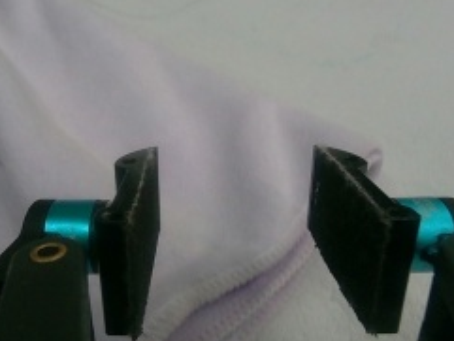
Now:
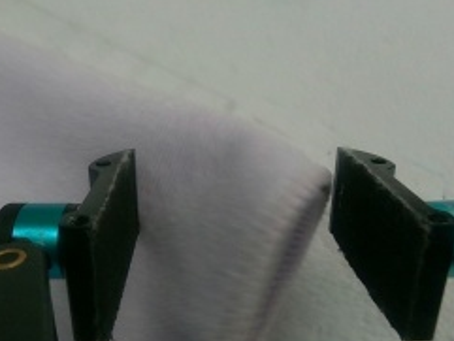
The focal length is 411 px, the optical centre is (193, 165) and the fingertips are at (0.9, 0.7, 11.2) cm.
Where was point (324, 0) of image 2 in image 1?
[365, 65]
